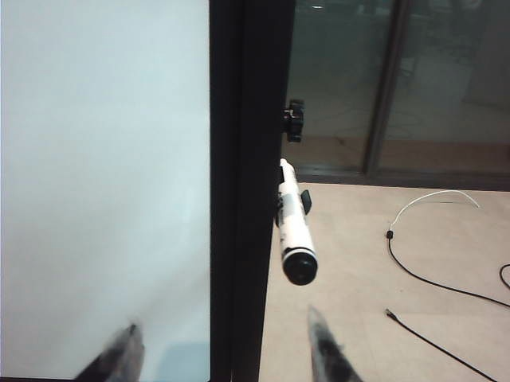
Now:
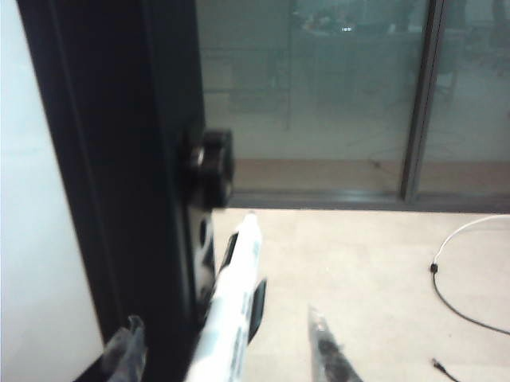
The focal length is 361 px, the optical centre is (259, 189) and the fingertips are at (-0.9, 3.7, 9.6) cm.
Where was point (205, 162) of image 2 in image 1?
[294, 115]
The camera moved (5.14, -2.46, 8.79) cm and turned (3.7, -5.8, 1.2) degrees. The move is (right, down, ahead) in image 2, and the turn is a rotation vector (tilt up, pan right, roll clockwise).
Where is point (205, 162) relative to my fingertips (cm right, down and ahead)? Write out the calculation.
Same point in image 1: (294, 115)
Lens distortion: small
With the camera's turn undone = (294, 115) rotated by (-3.7, 5.8, -1.2) degrees = (329, 137)
Parallax in x = 329 - 205 = 124 px
Pixels from centre = 329 - 259 = 70 px
Depth = (focal length × move right - pixels from centre × move ahead) / parallax = (361 × 5.14 - 70 × 8.79) / 124 = (1855.54 - 615.3) / 124 = 1240.24 / 124 = 10.0 cm
Right of the camera = (x - centre x) × depth / focal length = (205 - 259) × 10.0 / 361 = -1.5 cm
Down from the camera = (y - centre y) × depth / focal length = (162 - 189) × 10.0 / 361 = -0.7 cm
From the fingertips = (right, down, depth) - fingertips = (-1.5, -0.7, 10.0) - (-0.9, 3.7, 9.6) = (-0.6, -4.4, 0.4) cm
Would the fingertips close on that exact spot? no
